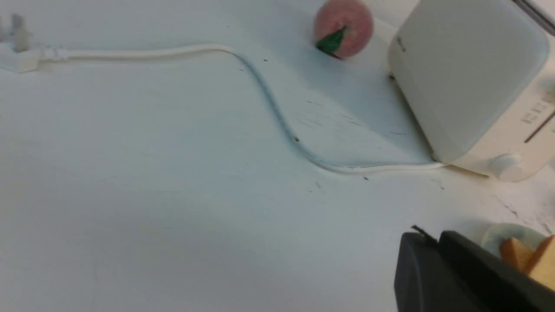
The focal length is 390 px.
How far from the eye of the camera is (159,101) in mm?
318

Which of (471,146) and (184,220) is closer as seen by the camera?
(184,220)

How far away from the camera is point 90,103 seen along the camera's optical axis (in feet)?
0.937

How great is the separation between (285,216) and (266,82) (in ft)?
0.544

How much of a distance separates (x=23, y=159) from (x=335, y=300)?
0.213 meters

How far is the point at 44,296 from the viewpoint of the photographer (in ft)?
0.622

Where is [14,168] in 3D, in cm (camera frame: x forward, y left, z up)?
(22.7, 15.3, -0.5)

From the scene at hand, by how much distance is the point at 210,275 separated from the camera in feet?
0.768

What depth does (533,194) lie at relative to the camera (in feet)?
1.663

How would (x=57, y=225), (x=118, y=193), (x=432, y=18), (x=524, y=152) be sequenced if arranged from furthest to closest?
(x=432, y=18)
(x=524, y=152)
(x=118, y=193)
(x=57, y=225)

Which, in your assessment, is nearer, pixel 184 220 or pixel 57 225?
pixel 57 225

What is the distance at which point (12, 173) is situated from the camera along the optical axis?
0.224 m

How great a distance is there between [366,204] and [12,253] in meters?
0.257

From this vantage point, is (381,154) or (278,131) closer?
(278,131)

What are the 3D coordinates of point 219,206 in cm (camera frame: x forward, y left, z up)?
(27.2, 4.2, -3.2)

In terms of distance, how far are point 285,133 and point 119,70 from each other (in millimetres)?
151

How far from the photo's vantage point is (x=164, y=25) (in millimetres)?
400

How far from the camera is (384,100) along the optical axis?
1.662 ft

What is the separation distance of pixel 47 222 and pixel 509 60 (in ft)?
1.305

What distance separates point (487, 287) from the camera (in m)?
0.089

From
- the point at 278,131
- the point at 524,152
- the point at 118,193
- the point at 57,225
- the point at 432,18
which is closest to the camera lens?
the point at 57,225

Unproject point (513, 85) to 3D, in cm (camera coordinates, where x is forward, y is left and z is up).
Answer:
(36.2, -21.5, 6.9)

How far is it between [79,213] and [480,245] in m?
0.344
